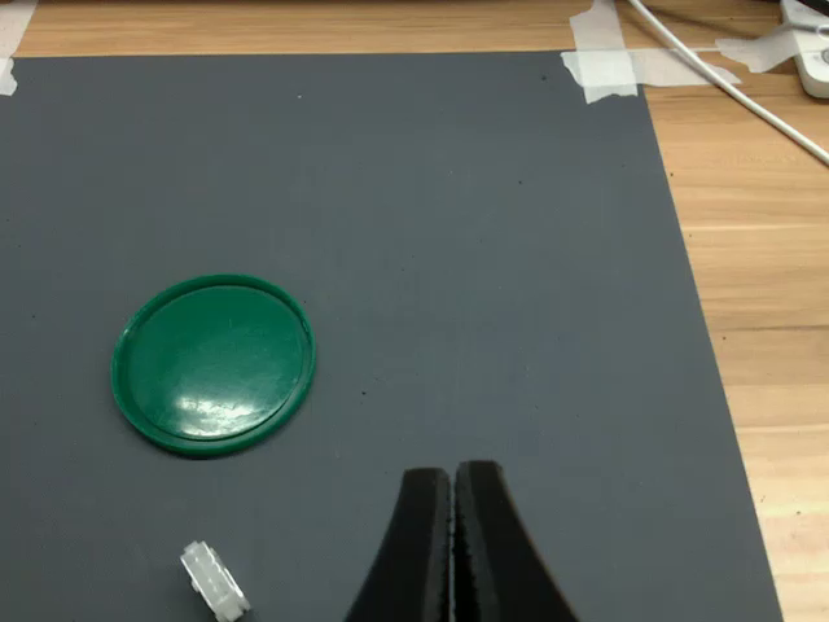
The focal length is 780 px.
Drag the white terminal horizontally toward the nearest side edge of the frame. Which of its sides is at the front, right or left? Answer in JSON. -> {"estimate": "left"}
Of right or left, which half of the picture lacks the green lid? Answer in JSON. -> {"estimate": "right"}
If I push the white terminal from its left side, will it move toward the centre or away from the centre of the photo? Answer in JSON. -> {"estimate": "toward the centre"}
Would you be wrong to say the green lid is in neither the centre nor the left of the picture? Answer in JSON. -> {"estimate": "yes"}
